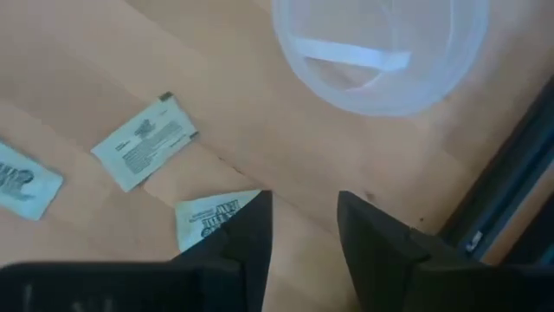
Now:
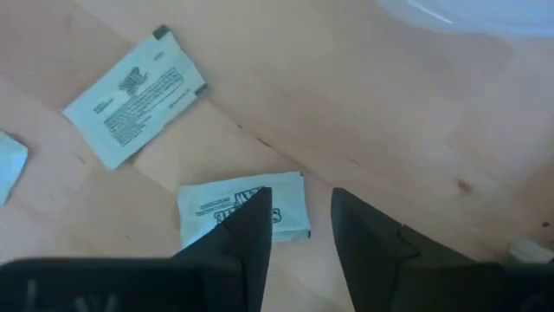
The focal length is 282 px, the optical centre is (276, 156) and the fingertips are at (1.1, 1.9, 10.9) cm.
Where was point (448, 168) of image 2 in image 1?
[359, 183]
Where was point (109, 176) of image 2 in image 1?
[124, 196]
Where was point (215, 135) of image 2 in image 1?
[203, 165]
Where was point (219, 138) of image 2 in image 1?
[206, 167]
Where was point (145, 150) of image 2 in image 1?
[152, 177]
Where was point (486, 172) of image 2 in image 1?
[382, 185]
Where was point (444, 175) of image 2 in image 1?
[356, 187]
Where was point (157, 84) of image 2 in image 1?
[162, 131]
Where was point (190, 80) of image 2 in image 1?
[186, 128]
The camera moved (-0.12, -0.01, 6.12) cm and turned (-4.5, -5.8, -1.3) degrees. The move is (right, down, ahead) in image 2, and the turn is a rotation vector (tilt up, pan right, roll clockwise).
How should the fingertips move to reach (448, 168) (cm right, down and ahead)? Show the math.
Match in image 1: (359, 183)
Lens distortion: small
Corrected for the turn = (359, 183) rotated by (4.5, 5.8, 1.3) degrees = (390, 164)
Disparity in x = 390 - 448 = -58 px
Pixels from centre = 390 - 276 = 114 px
Depth = (focal length * move right - pixels from centre * move ahead) / disparity = (282 * (-0.12) - 114 * 6.12) / (-58) = (-33.84 - 697.68) / (-58) = -731.52 / (-58) = 12.6 cm
Right of the camera = (x - centre x) * depth / focal length = (448 - 276) * 12.6 / 282 = 7.7 cm
Down from the camera = (y - centre y) * depth / focal length = (168 - 156) * 12.6 / 282 = 0.5 cm
Offset = (right, down, depth) - fingertips = (7.7, 0.5, 12.6) - (1.1, 1.9, 10.9) = (6.6, -1.4, 1.7) cm
Between the fingers? no
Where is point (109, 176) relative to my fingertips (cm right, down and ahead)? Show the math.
Match in image 1: (124, 196)
Lens distortion: small
Corrected for the turn = (124, 196) rotated by (4.5, 5.8, 1.3) degrees = (159, 169)
Disparity in x = 159 - 109 = 50 px
Pixels from centre = 159 - 276 = -117 px
Depth = (focal length * move right - pixels from centre * move ahead) / disparity = (282 * (-0.12) - (-117) * 6.12) / 50 = (-33.84 - (-716.04)) / 50 = 682.2 / 50 = 13.6 cm
Right of the camera = (x - centre x) * depth / focal length = (109 - 276) * 13.6 / 282 = -8.1 cm
Down from the camera = (y - centre y) * depth / focal length = (176 - 156) * 13.6 / 282 = 1.0 cm
Offset = (right, down, depth) - fingertips = (-8.1, 1.0, 13.6) - (1.1, 1.9, 10.9) = (-9.2, -0.9, 2.7) cm
Between the fingers? no
